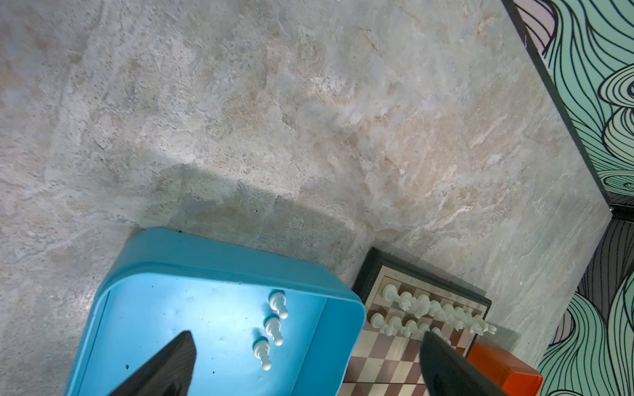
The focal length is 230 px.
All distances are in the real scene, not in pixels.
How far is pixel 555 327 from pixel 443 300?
0.557 meters

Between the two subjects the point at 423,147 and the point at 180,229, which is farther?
the point at 423,147

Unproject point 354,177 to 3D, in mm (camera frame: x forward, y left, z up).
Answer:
(237, -36, 18)

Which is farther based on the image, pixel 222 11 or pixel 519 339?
pixel 519 339

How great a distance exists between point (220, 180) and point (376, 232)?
0.564 feet

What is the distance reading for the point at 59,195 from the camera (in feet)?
0.450

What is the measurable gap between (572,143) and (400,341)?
45.7cm

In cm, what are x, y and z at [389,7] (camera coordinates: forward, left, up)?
(21.9, -6.4, 15.8)

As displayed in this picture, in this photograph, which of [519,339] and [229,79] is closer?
[229,79]

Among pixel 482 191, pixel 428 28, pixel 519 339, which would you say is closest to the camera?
pixel 428 28

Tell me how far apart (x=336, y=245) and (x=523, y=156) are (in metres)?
0.340

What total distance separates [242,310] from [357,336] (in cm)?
10.3

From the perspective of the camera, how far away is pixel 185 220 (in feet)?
0.565

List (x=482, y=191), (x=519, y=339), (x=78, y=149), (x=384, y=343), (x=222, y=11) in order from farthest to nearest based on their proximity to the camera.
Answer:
1. (x=519, y=339)
2. (x=482, y=191)
3. (x=384, y=343)
4. (x=222, y=11)
5. (x=78, y=149)

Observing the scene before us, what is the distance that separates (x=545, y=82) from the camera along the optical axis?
36.4 cm

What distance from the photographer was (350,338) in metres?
0.202

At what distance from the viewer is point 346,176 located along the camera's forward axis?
23.2cm

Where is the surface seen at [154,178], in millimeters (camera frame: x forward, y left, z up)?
(159, 113, 12)

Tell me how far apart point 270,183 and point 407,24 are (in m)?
0.190

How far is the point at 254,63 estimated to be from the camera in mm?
176

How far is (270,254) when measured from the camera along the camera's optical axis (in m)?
0.203

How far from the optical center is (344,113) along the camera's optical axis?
218mm

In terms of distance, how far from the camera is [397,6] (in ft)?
0.731
